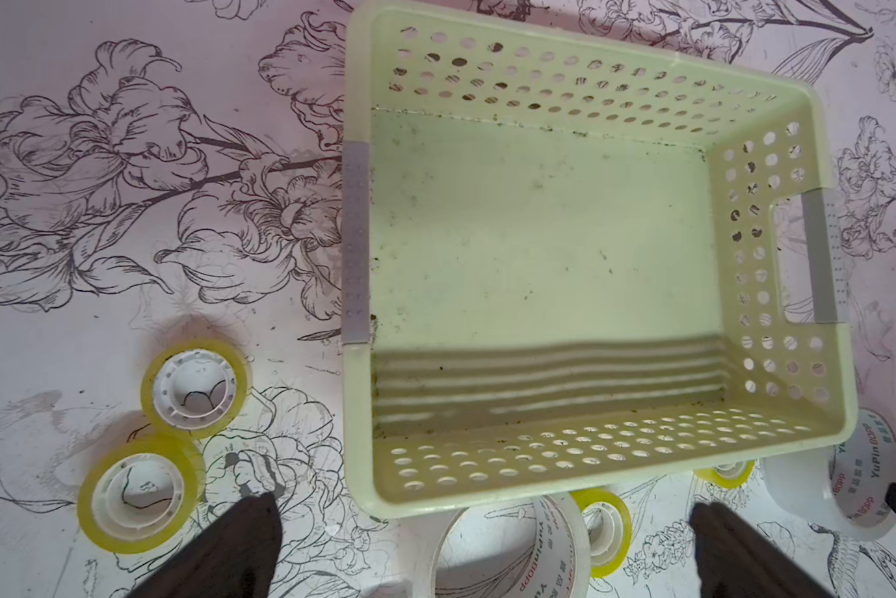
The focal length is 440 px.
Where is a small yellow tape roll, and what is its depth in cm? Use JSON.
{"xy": [143, 488], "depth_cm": 21.8}
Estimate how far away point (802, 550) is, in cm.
34.4
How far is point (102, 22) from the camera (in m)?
0.233
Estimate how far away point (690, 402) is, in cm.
32.1
